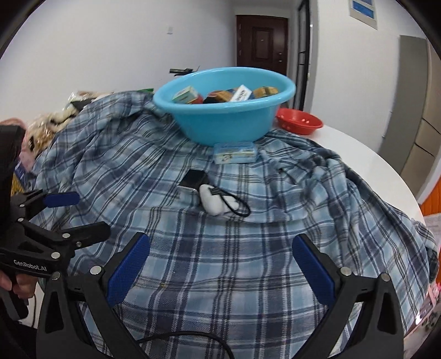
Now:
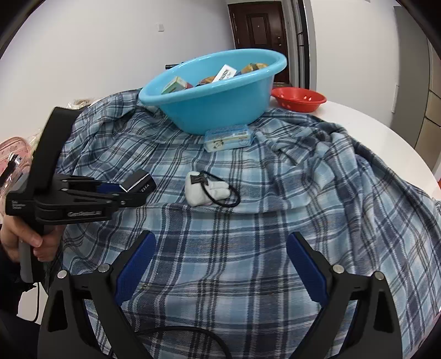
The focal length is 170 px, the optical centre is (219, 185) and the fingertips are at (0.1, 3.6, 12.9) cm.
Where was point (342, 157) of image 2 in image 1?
[335, 180]
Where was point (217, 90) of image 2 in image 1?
[233, 110]
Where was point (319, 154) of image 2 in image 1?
[316, 177]
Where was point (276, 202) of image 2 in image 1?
[279, 214]
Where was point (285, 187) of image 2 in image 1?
[286, 202]
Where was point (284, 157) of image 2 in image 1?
[285, 176]
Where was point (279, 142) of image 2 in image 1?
[281, 162]
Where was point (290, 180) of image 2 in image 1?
[291, 197]
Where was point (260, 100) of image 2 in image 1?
[267, 121]
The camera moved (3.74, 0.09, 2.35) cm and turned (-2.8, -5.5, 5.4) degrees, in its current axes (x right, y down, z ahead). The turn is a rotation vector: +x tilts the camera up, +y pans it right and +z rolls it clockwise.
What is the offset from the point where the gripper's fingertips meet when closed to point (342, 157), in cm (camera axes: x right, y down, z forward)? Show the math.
Same point in image 1: (335, 180)
Lens distortion: significant, but it mostly cancels in the depth
With the camera's turn undone = (335, 180) rotated by (2.8, 5.5, -5.4) degrees = (360, 158)
Shift in x = 360 - 342 = 18 px
Pixels from centre = 360 - 219 = 141 px
Depth = (focal length * move right - pixels from centre * move ahead) / shift = (170 * 3.74 - 141 * 2.35) / 18 = (635.8 - 331.35) / 18 = 304.45 / 18 = 16.9 cm
Right of the camera: about 15.3 cm
Down from the camera: about -3.4 cm
From the fingertips = (right, down, depth) - fingertips = (15.3, -3.4, 16.9) - (0.1, 3.6, 12.9) = (15.2, -7.0, 4.0) cm
Between the fingers? no
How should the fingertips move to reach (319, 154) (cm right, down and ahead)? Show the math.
Same point in image 1: (316, 177)
Lens distortion: significant, but it mostly cancels in the depth
With the camera's turn undone = (316, 177) rotated by (2.8, 5.5, -5.4) degrees = (338, 157)
Shift in x = 338 - 319 = 19 px
Pixels from centre = 338 - 219 = 119 px
Depth = (focal length * move right - pixels from centre * move ahead) / shift = (170 * 3.74 - 119 * 2.35) / 19 = (635.8 - 279.65) / 19 = 356.15 / 19 = 18.7 cm
Right of the camera: about 12.8 cm
Down from the camera: about -3.9 cm
From the fingertips = (right, down, depth) - fingertips = (12.8, -3.9, 18.7) - (0.1, 3.6, 12.9) = (12.7, -7.5, 5.8) cm
Between the fingers? no
